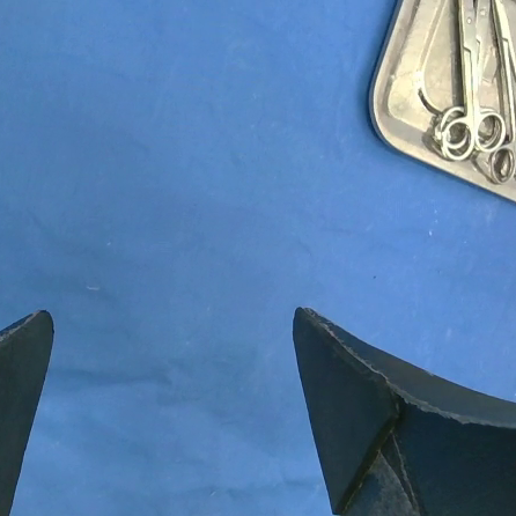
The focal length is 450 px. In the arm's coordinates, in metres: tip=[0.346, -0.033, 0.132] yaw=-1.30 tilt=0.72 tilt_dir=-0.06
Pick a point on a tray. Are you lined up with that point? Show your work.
Tray: at (398, 101)
Going straight down, the gripper lands at: (124, 250)
Offset right in the image ≈ 0.178 m
Offset up in the image ≈ 0.093 m
Image right, in the arm's axes = (cos(yaw), sin(yaw)) = (cos(-1.30), sin(-1.30)) = (0.267, -0.964)
Image up, in the arm's axes = (-sin(yaw), cos(yaw)) = (0.964, 0.267)
Move = offset right * image right + offset up * image up = 0.178 * (0.267, -0.964) + 0.093 * (0.964, 0.267) = (0.137, -0.147) m
Target = tip + move = (0.346, -0.033) + (0.137, -0.147) = (0.483, -0.180) m
Length of the move = sqrt(0.137^2 + (-0.147)^2) = 0.201 m
Lined up (within 0.02 m)? 0.201 >= 0.02, so no
